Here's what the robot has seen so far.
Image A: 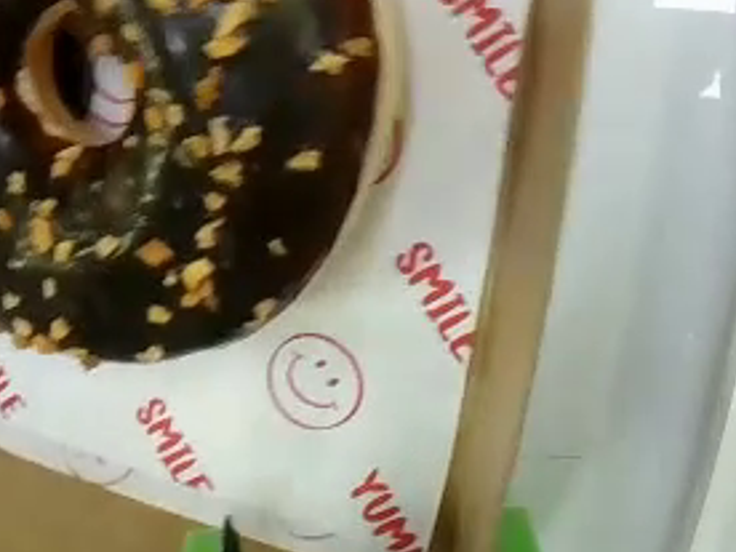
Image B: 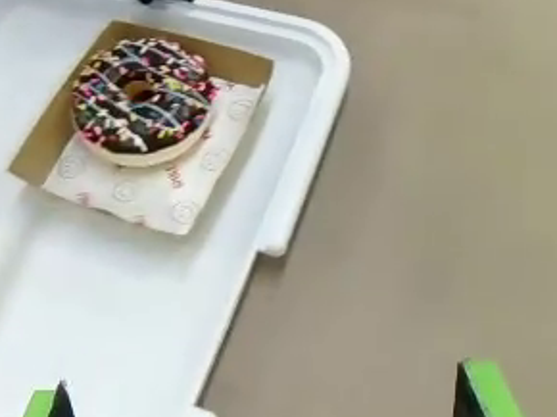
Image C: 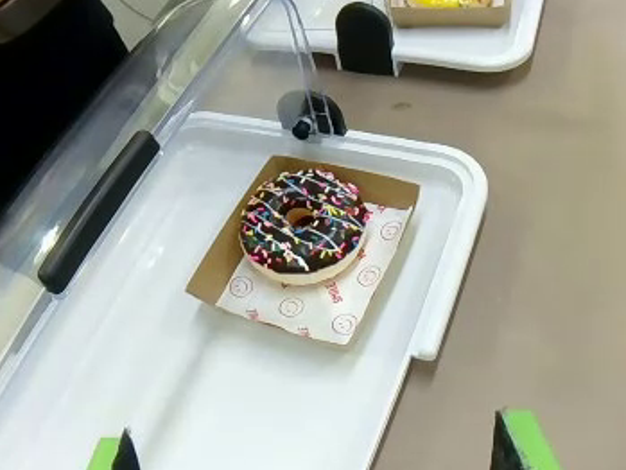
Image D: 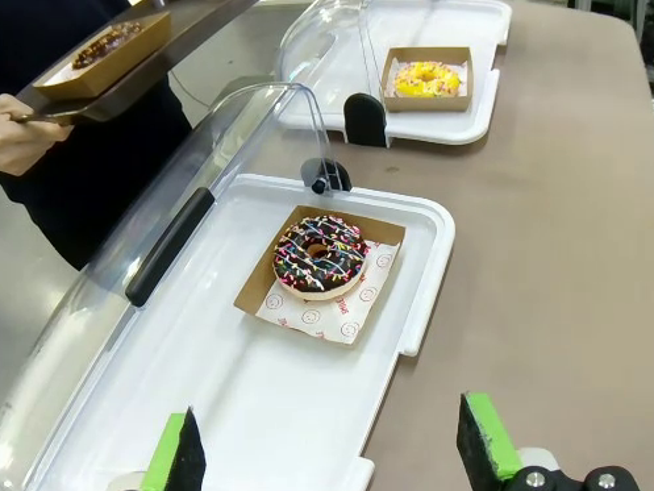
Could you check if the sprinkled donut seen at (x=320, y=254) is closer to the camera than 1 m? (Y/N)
Y.
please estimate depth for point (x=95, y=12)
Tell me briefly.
0.550 m or so.
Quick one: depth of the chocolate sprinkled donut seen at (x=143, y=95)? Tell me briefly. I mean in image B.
Approximately 0.444 m.
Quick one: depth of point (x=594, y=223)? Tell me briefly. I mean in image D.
Depth: 0.482 m.
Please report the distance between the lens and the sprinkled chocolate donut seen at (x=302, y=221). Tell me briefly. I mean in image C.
Looks like 0.469 m.
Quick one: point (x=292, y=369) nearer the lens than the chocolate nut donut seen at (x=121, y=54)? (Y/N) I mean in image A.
N.
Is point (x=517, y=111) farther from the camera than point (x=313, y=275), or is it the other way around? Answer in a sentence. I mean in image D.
Point (x=517, y=111) is farther.
